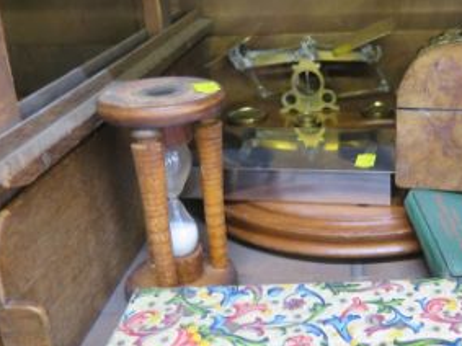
<question>Measure how far the oval wooden tray near x=324, y=229 and pixel x=345, y=172 are from each other. No need to be exact.</question>
<answer>That's roughly 5 centimetres.</answer>
<question>What's the distance to the floral fabric box near x=374, y=327 from the camera position? No need to be exact.</question>
<answer>Close to 68 centimetres.</answer>
<question>I'd like the distance from the camera to the burr walnut box near x=459, y=119. No need to be exact.</question>
<answer>That's 82 centimetres.</answer>
<question>Pixel x=345, y=172 — depth? No need to be exact.</question>
<answer>Maybe 85 centimetres.</answer>
